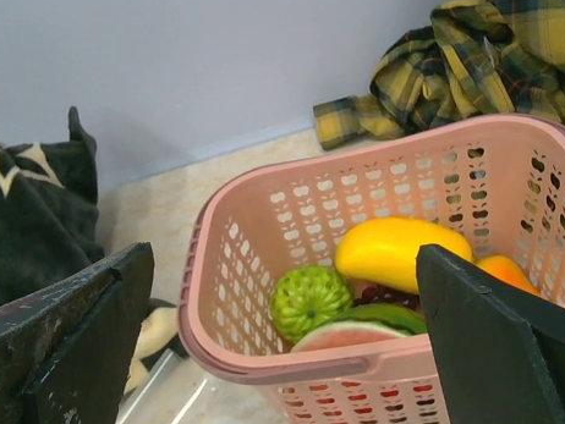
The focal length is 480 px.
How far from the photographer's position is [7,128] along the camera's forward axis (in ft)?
2.456

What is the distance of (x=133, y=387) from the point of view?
499 millimetres

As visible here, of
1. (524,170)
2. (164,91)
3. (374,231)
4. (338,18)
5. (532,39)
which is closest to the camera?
(524,170)

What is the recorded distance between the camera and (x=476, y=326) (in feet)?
0.336

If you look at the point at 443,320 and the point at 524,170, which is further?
the point at 524,170

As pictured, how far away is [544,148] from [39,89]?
0.682 metres

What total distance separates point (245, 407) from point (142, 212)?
0.372m

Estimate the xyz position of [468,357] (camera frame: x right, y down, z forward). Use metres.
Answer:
(0.041, 0.032, 0.107)

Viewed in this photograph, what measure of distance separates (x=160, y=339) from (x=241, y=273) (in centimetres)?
14.7

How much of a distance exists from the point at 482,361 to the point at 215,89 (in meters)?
0.691

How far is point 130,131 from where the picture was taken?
2.524 feet

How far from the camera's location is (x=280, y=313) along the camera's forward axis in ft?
1.411

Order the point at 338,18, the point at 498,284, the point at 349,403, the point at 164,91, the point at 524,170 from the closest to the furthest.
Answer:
the point at 498,284
the point at 349,403
the point at 524,170
the point at 338,18
the point at 164,91

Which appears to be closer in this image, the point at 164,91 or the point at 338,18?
the point at 338,18

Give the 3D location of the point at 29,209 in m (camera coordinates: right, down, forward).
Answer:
(-0.280, -0.003, 0.538)

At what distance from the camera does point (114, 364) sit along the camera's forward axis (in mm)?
119

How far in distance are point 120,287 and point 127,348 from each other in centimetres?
1.8

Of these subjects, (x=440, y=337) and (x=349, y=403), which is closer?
(x=440, y=337)

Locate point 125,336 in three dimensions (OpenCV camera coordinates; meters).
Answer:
(-0.040, 0.032, 0.126)

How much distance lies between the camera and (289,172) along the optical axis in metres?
0.419

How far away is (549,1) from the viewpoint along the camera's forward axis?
45.8 centimetres

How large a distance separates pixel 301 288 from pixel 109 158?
50.1 cm

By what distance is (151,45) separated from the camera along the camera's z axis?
68.8cm
